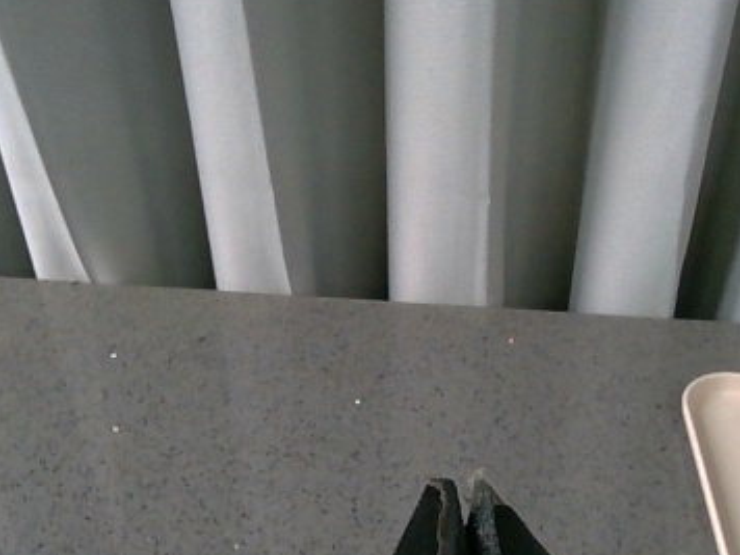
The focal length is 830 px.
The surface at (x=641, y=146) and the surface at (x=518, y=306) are 15.3cm apart.
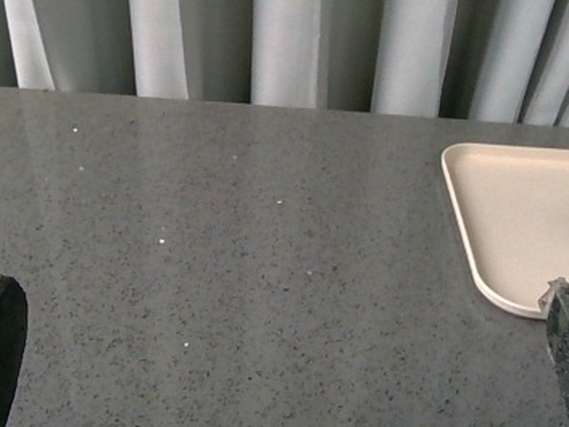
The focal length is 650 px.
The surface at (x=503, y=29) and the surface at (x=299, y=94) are 21.2cm apart.
